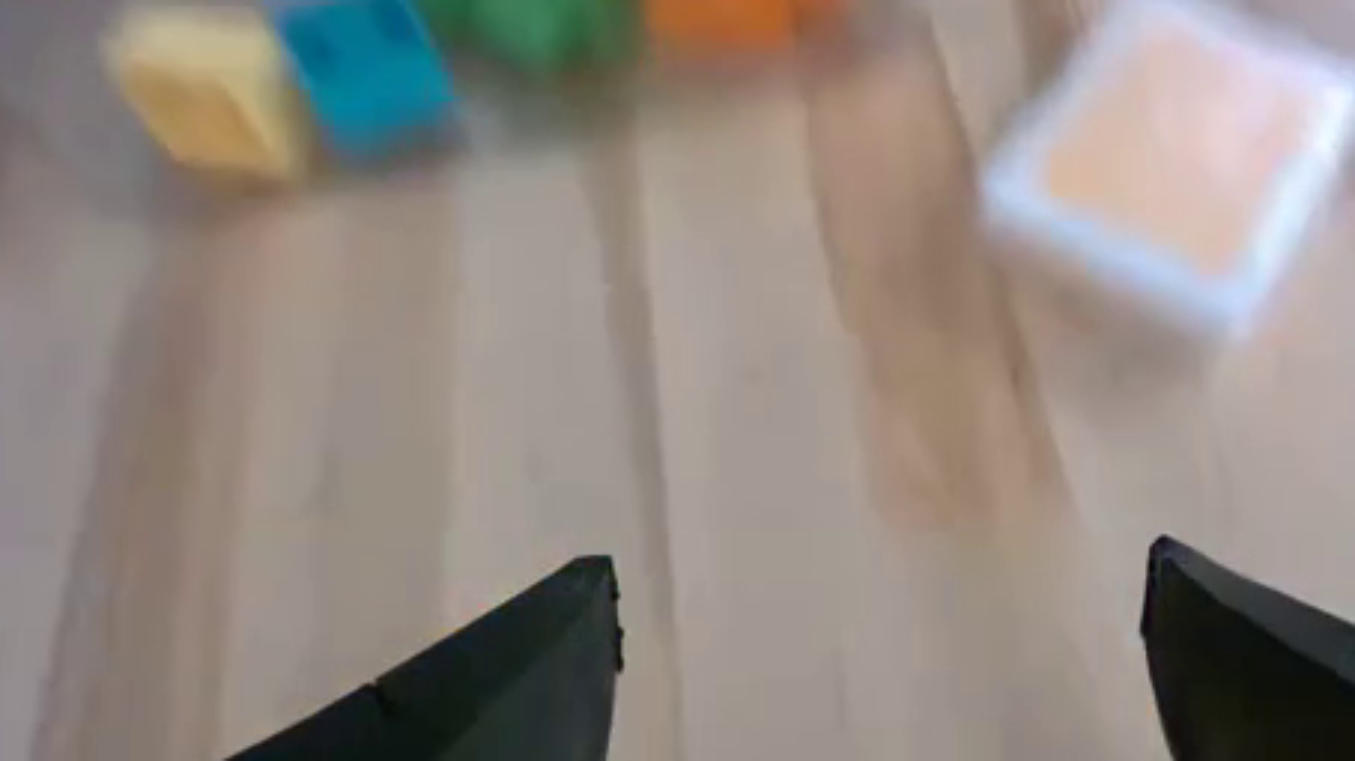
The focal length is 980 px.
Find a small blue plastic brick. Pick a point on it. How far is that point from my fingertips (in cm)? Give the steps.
Where the fingertips would meet: at (901, 604), depth ≈ 10.9 cm
Small blue plastic brick: at (377, 88), depth ≈ 23.4 cm
Forward = object depth − fingertip depth = 23.4 − 10.9 = 12.5 cm
Right of the fingertips ≈ -11.4 cm
Down from the fingertips ≈ -10.3 cm
Total distance = √(forward² + right² + down²) = √(12.5² + (-11.4)² + (-10.3)²) = 19.8 cm
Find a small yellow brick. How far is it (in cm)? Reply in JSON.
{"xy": [198, 61], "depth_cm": 21.6}
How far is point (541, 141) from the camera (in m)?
0.261
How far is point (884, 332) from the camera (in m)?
0.234
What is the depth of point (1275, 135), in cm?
24.1
